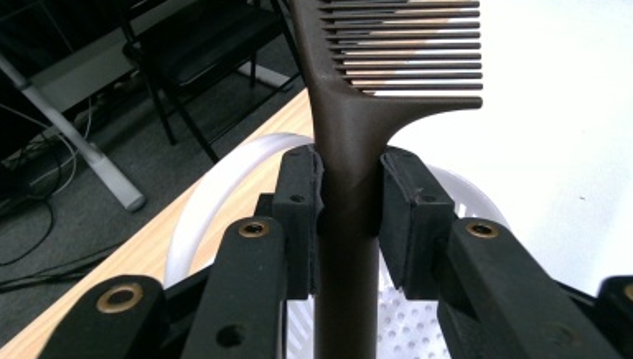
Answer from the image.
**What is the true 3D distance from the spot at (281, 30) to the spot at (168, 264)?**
107.1 cm.

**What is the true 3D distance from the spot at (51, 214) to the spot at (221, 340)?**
159.1 cm.

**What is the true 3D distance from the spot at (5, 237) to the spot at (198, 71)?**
99.6 cm.

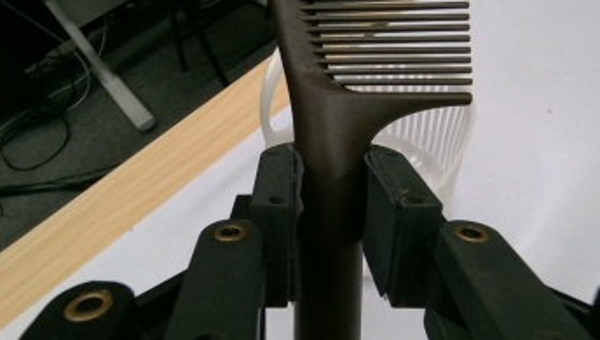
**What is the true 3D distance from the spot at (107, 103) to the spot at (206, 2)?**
72.6 cm.

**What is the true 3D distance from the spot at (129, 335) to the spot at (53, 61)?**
197.9 cm.

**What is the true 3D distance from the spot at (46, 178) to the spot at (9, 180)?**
15.3 cm.

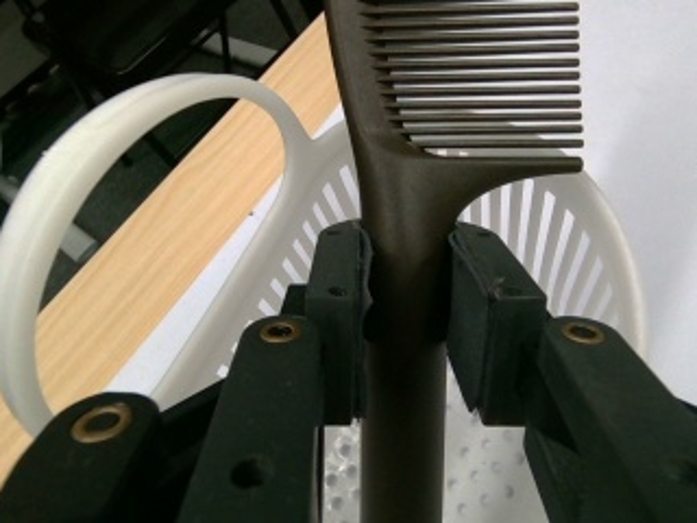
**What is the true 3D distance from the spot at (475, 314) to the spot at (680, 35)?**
25.9 cm.

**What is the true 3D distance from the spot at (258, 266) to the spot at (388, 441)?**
5.4 cm.

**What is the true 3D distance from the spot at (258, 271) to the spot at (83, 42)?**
98.6 cm.

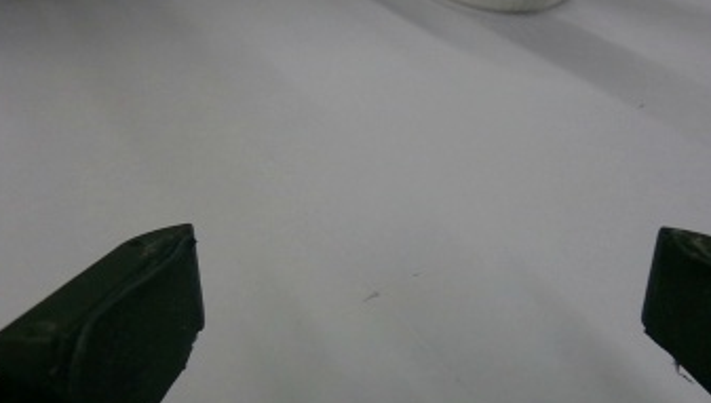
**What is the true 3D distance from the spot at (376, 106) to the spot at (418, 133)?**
3.1 cm.

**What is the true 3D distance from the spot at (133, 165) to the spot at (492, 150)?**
17.0 cm.

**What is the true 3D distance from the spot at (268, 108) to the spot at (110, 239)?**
10.2 cm.

